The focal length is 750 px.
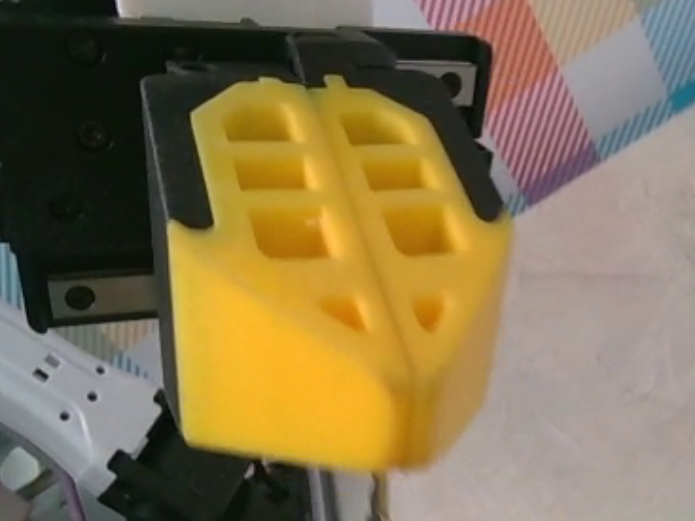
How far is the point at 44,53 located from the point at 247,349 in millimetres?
69

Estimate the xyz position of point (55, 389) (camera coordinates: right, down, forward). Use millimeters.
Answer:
(-163, 73, 430)

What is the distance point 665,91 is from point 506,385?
39.2 centimetres

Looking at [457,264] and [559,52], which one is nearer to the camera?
[457,264]

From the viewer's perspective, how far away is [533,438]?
47.2cm

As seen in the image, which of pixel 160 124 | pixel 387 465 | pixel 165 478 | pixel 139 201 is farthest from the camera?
pixel 165 478

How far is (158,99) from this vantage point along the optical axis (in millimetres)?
117

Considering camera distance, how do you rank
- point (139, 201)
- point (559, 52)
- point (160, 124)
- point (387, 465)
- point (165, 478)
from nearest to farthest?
1. point (387, 465)
2. point (160, 124)
3. point (139, 201)
4. point (165, 478)
5. point (559, 52)

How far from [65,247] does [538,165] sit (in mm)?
661

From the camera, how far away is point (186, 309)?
3.88 inches

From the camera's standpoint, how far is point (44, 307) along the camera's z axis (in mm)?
161

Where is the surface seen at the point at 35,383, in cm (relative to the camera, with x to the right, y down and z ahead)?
(-17.3, 6.9, 42.6)

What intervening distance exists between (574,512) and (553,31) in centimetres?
46.7

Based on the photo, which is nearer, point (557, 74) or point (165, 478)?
point (165, 478)

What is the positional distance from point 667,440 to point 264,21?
362mm

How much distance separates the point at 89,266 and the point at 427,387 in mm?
95

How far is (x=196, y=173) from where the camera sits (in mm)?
106

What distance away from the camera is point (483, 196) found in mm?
114

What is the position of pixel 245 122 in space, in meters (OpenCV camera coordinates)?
(-0.015, -0.021, 0.118)

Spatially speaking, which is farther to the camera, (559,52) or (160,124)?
(559,52)

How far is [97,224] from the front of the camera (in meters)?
0.150

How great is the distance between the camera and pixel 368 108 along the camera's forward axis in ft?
0.406

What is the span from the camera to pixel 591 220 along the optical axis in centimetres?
62.4
